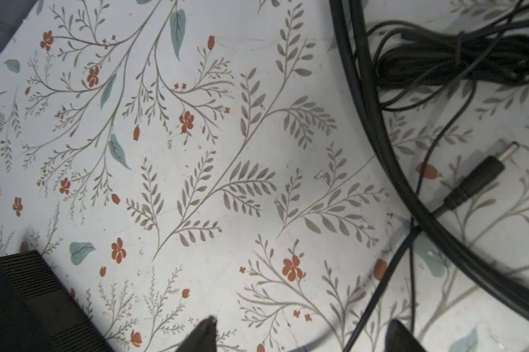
**Question:** In a vertically flipped version of this photo, is the plug near 483,174 on the right or left?
**Answer:** right

**Question:** If the plug near 483,174 were knocked directly away from the thin lead near 351,346, would it slide toward the left or right edge of the picture?
**Answer:** right

**Question:** Suppose the picture is drawn on a screen starting at its bottom row. Which shows up first, the thin lead near 351,346 or the plug near 483,174?
**Answer:** the thin lead

**Question:** To centre the thin lead near 351,346 in the next shot, should the wrist yaw left or right?
**Answer:** right

